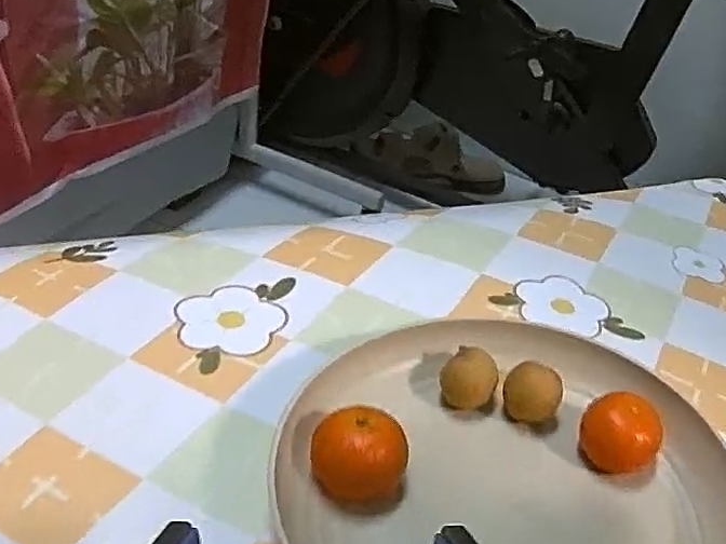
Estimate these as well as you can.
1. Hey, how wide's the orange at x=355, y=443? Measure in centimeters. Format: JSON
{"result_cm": 3.7}
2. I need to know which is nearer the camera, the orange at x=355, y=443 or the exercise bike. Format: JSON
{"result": "orange"}
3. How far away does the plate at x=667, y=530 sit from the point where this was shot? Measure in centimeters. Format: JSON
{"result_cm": 30.9}
